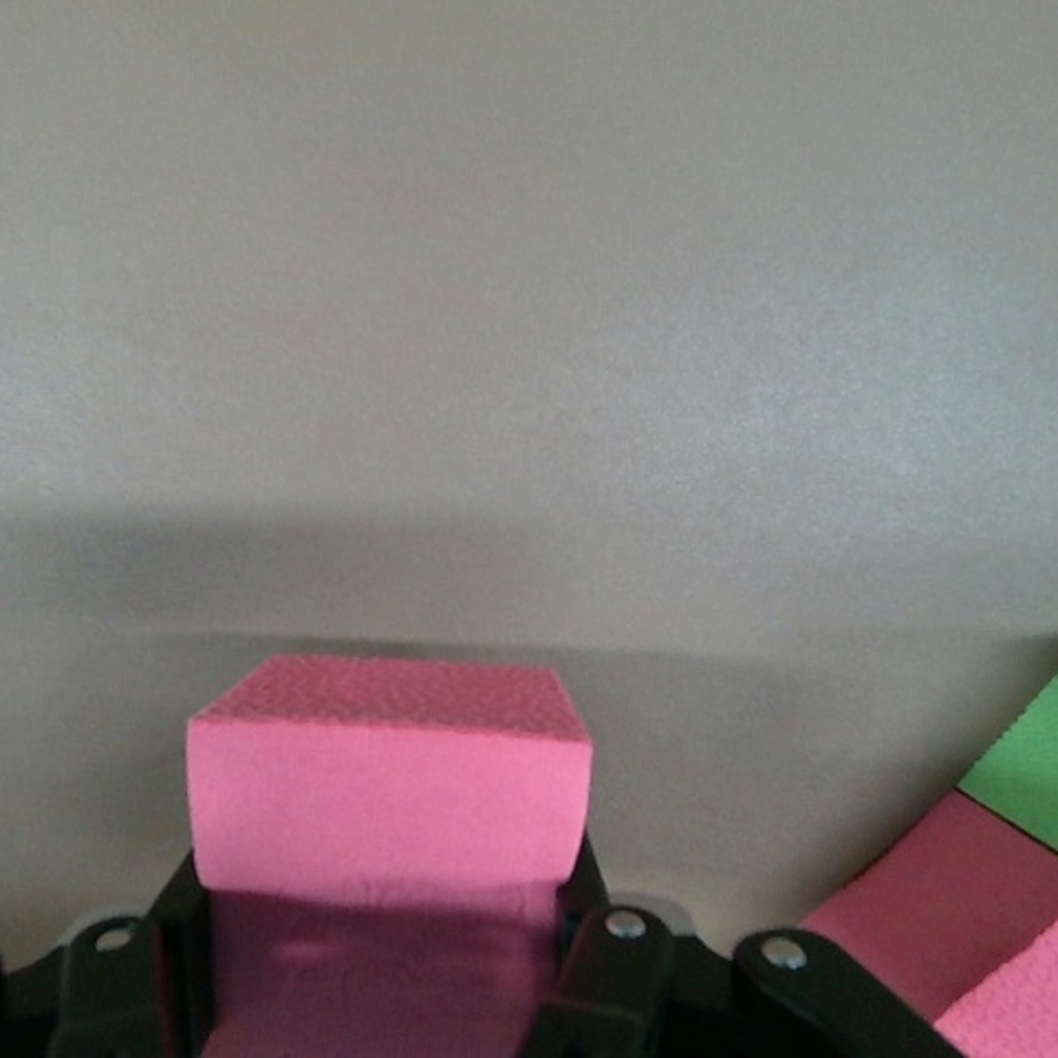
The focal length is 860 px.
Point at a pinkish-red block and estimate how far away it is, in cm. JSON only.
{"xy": [351, 781], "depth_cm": 12.8}
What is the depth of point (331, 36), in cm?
23.3
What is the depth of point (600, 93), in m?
0.230
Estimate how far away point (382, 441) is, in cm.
23.9
